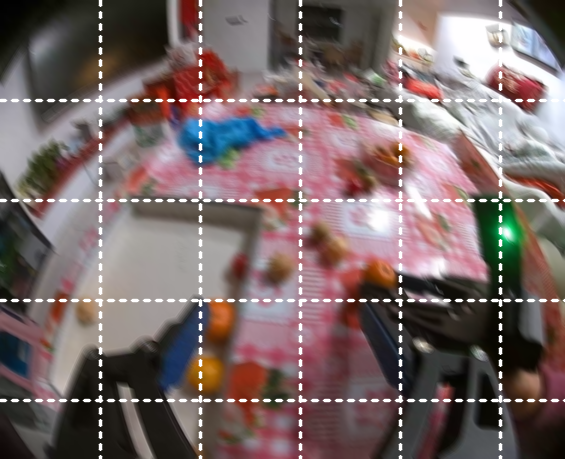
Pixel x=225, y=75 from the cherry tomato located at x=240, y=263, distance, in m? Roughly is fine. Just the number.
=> 2.79
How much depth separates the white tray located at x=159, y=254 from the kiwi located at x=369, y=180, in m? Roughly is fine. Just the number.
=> 0.08
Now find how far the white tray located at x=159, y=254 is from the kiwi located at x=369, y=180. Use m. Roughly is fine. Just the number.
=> 0.32
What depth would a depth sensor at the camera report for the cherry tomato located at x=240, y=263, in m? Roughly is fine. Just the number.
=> 0.22
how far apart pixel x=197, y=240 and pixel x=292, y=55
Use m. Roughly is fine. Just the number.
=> 5.49
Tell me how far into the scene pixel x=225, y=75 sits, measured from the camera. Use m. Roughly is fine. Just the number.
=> 2.00
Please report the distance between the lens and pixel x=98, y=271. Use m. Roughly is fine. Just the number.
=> 0.21
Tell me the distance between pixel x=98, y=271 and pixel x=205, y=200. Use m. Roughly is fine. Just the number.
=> 0.18
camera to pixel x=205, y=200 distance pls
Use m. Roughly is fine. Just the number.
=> 0.25
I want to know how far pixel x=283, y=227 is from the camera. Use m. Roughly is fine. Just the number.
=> 0.28
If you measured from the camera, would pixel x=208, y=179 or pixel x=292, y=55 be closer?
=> pixel x=208, y=179
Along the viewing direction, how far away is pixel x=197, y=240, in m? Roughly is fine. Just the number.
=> 0.25
